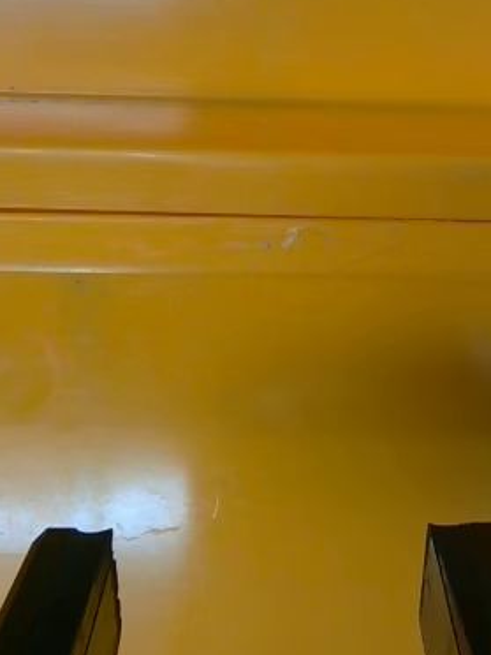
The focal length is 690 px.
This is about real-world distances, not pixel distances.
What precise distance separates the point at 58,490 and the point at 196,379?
7.0 centimetres

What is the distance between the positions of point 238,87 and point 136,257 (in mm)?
75

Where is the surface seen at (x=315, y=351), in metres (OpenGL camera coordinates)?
(0.025, -0.008, -0.245)

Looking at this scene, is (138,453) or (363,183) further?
(138,453)

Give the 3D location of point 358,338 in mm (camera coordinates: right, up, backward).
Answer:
(39, -4, -243)

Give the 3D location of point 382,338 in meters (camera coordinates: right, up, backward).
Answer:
(0.048, -0.004, -0.242)

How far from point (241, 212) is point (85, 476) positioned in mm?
148

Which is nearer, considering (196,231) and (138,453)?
(196,231)

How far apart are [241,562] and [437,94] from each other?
19.0 centimetres

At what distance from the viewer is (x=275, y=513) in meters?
0.273

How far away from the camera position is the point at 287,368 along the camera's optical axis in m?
0.248

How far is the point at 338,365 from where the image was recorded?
0.811 ft

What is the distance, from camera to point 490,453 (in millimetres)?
260

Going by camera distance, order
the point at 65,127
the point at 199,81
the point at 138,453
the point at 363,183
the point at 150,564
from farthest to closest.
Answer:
the point at 150,564 → the point at 138,453 → the point at 199,81 → the point at 65,127 → the point at 363,183

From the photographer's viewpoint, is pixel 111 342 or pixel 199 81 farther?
pixel 111 342

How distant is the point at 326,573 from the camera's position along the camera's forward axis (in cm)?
28.4

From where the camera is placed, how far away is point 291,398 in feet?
0.830

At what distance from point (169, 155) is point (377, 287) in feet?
0.342

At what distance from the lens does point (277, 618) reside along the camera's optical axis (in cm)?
29.4

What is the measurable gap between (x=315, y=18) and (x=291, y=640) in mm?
240

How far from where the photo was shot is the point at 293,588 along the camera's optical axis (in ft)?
0.944

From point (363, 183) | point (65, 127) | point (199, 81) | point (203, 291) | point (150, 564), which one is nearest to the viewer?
point (363, 183)

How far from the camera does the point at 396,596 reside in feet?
0.945
